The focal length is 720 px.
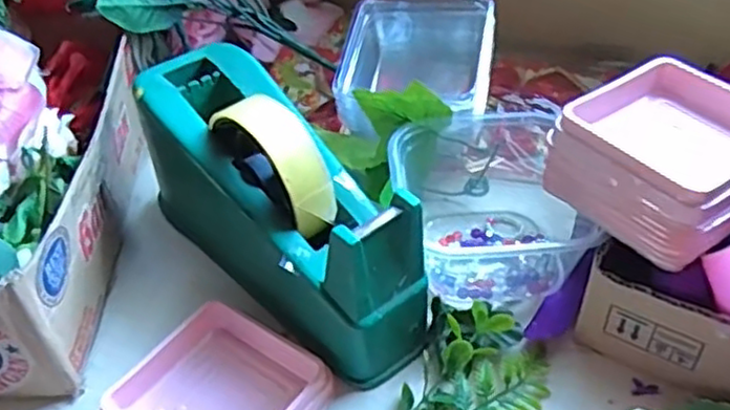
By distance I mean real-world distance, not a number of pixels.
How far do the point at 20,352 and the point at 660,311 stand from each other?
31.4cm

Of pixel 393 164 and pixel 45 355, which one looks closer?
pixel 45 355

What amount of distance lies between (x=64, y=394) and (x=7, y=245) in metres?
0.086

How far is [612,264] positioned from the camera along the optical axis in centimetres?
37.0

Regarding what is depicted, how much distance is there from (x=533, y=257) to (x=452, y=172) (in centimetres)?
9.7

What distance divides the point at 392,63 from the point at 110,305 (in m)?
0.257

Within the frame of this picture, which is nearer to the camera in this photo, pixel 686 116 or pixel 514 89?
pixel 686 116

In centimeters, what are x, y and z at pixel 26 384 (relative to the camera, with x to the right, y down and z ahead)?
(-17.6, 9.4, 37.6)

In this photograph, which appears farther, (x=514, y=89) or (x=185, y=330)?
(x=514, y=89)

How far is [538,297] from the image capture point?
426 mm

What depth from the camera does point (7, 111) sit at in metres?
0.419

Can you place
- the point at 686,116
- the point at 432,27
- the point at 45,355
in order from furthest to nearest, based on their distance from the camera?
1. the point at 432,27
2. the point at 686,116
3. the point at 45,355

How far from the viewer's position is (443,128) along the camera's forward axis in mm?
453

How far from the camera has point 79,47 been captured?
49.6 centimetres

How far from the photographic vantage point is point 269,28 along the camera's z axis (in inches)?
20.87

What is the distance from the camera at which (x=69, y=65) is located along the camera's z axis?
486 millimetres

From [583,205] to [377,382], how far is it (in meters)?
0.144

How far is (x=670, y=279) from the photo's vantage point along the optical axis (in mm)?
350

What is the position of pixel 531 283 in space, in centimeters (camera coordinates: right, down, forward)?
(9.9, 4.7, 42.8)

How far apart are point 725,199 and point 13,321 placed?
33.4cm

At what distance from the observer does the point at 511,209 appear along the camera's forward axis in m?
0.483

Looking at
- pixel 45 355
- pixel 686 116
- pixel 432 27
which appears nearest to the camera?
pixel 45 355

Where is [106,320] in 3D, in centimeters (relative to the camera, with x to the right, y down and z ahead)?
(-15.3, 6.8, 42.7)
